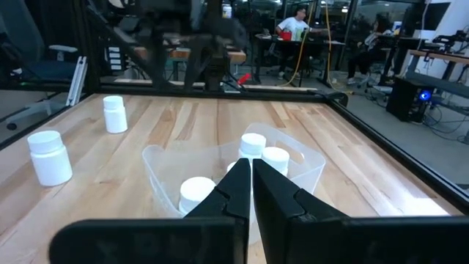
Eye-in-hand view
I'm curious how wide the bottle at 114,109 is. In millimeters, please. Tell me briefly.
Width-wise, the bottle at 114,109 comes in at 39 millimeters.
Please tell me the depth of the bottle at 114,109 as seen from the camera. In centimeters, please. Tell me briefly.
The bottle at 114,109 has a depth from the camera of 48.0 centimeters.
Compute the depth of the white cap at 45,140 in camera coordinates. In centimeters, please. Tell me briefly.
From the viewpoint of this photo, the white cap at 45,140 is 31.8 centimeters away.
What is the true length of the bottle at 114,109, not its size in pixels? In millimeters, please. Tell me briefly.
The actual length of the bottle at 114,109 is close to 77 millimeters.
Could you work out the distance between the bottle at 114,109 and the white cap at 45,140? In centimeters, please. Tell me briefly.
As the crow flies, the bottle at 114,109 to the white cap at 45,140 is 17.2 centimeters.
